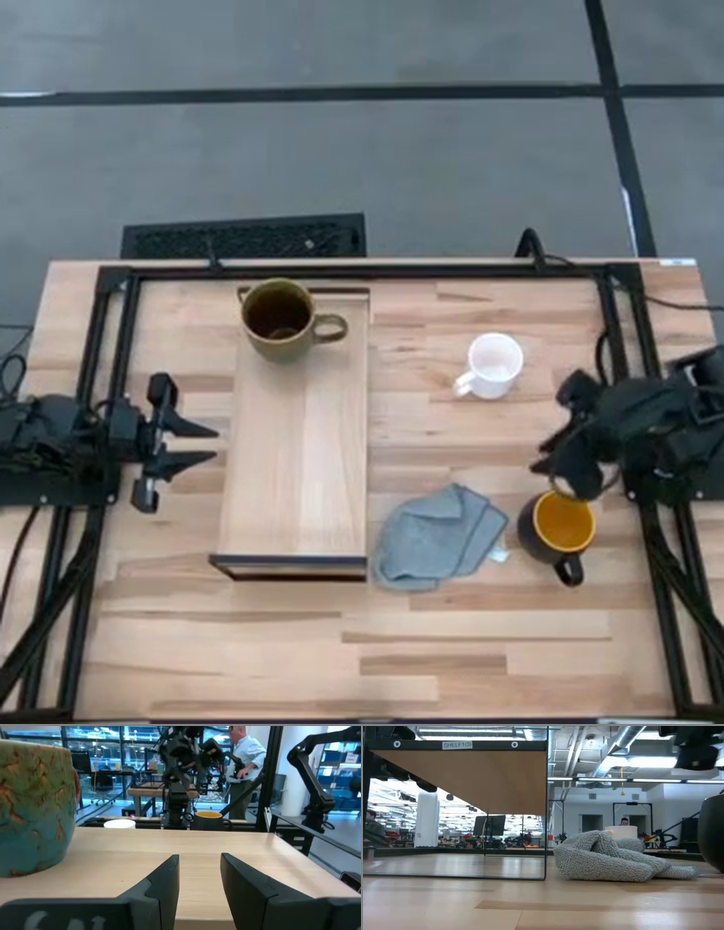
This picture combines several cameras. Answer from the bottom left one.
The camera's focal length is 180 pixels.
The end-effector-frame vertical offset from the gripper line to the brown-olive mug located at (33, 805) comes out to 2.3 centimeters up.
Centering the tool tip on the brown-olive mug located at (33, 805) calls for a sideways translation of 13.3 centimeters left.
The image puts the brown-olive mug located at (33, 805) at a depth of 15.0 centimeters.
